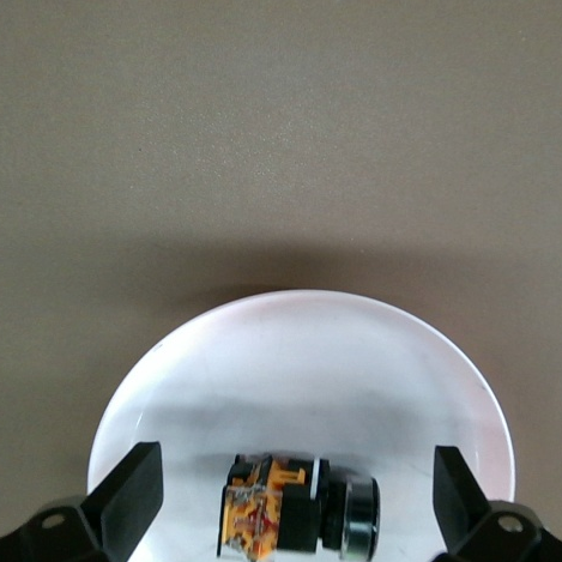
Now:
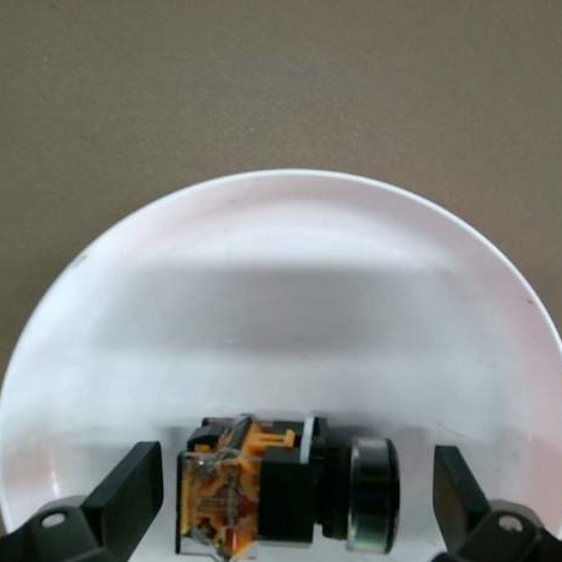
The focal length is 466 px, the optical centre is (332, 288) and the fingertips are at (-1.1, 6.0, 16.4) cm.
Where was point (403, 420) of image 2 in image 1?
[385, 461]
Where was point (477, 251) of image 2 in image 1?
[445, 347]
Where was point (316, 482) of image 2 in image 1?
[321, 511]
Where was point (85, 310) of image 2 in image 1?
[158, 380]
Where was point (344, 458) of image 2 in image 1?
[341, 492]
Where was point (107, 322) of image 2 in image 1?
[171, 388]
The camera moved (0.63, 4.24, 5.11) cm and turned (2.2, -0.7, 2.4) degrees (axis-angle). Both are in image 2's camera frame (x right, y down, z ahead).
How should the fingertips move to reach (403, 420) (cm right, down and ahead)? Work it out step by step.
In image 1: (385, 461)
Lens distortion: small
Without the rotation = (385, 461) rotated by (-2.2, 0.7, -2.4) degrees = (399, 479)
Disparity in y = 479 − 420 = 59 px
Pixels from centre = 479 − 288 = 191 px
Depth = (focal length × move down − pixels from centre × move ahead) / disparity = (466 × 4.24 − 191 × 5.11) / 59 = (1975.84 − 976.01) / 59 = 999.83 / 59 = 16.9 cm
Right of the camera = (x − centre x) × depth / focal length = (403 − 332) × 16.9 / 466 = 2.6 cm
Down from the camera = (y − centre y) × depth / focal length = (420 − 288) × 16.9 / 466 = 4.8 cm
Offset = (right, down, depth) − fingertips = (2.6, 4.8, 16.9) − (-1.1, 6.0, 16.4) = (3.7, -1.2, 0.5) cm
If I closed now, would that point be between the fingertips? maybe
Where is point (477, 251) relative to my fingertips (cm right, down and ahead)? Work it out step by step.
In image 1: (445, 347)
Lens distortion: small
Without the rotation = (445, 347) rotated by (-2.2, 0.7, -2.4) degrees = (454, 361)
Disparity in y = 361 − 251 = 110 px
Pixels from centre = 361 − 288 = 73 px
Depth = (focal length × move down − pixels from centre × move ahead) / disparity = (466 × 4.24 − 73 × 5.11) / 110 = (1975.84 − 373.03) / 110 = 1602.81 / 110 = 14.6 cm
Right of the camera = (x − centre x) × depth / focal length = (477 − 332) × 14.6 / 466 = 4.5 cm
Down from the camera = (y − centre y) × depth / focal length = (251 − 288) × 14.6 / 466 = -1.2 cm
Offset = (right, down, depth) − fingertips = (4.5, -1.2, 14.6) − (-1.1, 6.0, 16.4) = (5.6, -7.2, -1.8) cm
If I closed now, would that point be between the fingertips? no
